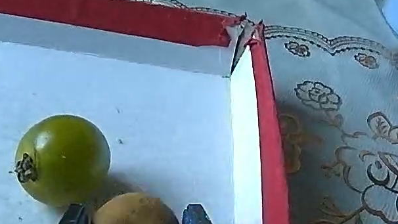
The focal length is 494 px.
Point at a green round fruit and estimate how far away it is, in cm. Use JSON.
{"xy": [64, 159], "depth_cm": 16.9}
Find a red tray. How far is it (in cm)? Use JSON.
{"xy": [8, 1], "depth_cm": 26.0}
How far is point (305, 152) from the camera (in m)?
0.232
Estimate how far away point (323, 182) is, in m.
0.217
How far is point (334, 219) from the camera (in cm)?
19.9
